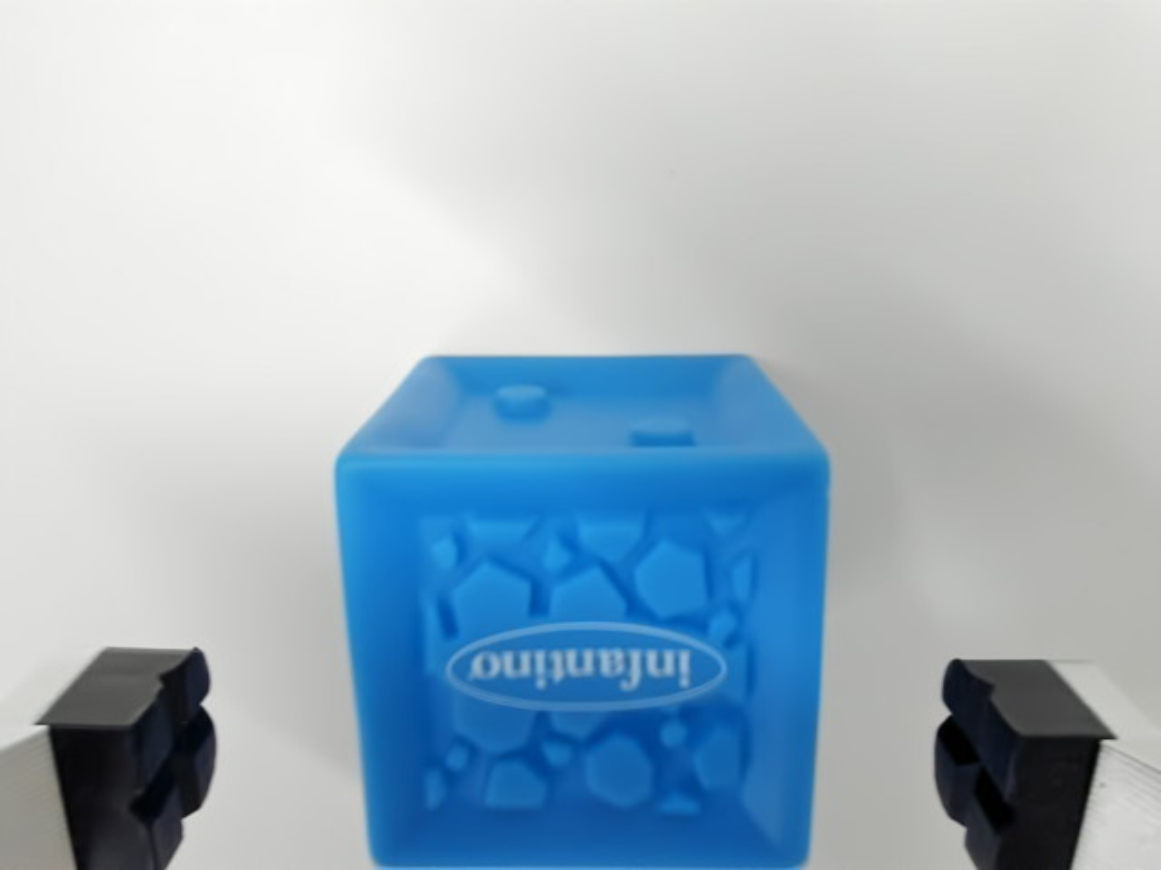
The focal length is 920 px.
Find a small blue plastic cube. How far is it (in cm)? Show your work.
Pixel: (586, 535)
Opposite edges: (349, 611), (822, 611)
Apparent size = 822 - 349 = 473 px
Physical size ≈ 5.3 cm
Distance = focal length · physical size / apparent size = 920 · 5.3 / 473 = 10.3 cm
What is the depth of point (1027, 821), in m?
0.095
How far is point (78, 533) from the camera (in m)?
0.153
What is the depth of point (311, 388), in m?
0.147
